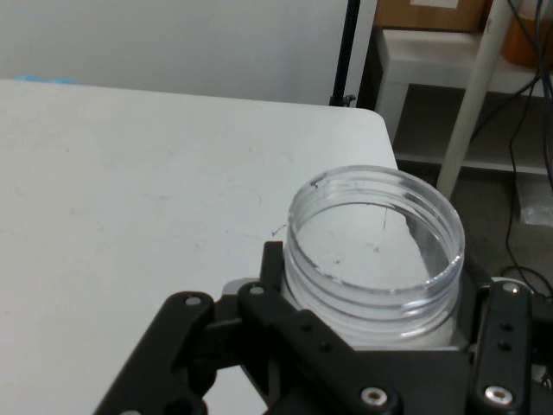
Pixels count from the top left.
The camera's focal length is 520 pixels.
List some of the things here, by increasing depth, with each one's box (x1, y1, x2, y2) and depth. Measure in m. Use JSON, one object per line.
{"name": "black metal pole", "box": [329, 0, 360, 106], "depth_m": 0.884}
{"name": "white metal pole", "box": [437, 0, 512, 198], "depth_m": 0.964}
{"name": "orange container", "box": [502, 16, 553, 68], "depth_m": 1.083}
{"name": "white shelf", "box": [378, 29, 534, 93], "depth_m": 1.111}
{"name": "cardboard box", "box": [374, 0, 486, 32], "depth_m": 1.217}
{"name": "white shelf", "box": [394, 86, 546, 175], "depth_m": 1.400}
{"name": "clear plastic bag", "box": [517, 174, 553, 227], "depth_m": 1.464}

